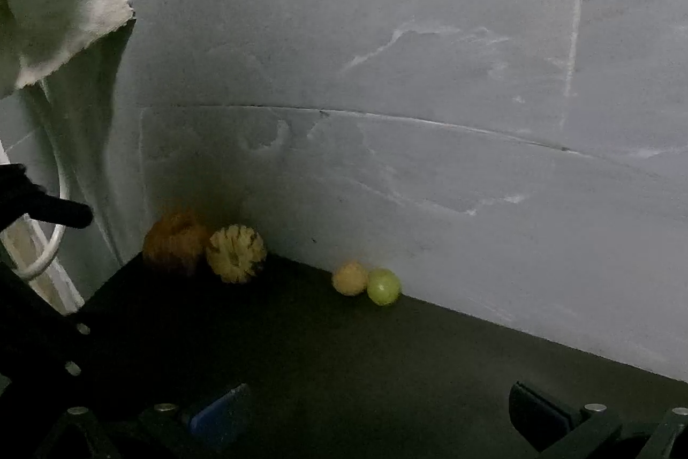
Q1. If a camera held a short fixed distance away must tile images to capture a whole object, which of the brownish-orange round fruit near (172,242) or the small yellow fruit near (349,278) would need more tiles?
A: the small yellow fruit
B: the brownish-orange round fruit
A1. B: the brownish-orange round fruit

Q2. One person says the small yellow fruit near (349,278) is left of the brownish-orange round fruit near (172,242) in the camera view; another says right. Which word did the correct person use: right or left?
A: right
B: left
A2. A: right

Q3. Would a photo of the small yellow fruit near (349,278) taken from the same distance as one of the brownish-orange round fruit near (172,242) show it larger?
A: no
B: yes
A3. A: no

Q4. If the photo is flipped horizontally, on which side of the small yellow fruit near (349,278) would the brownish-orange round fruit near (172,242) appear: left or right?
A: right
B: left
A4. A: right

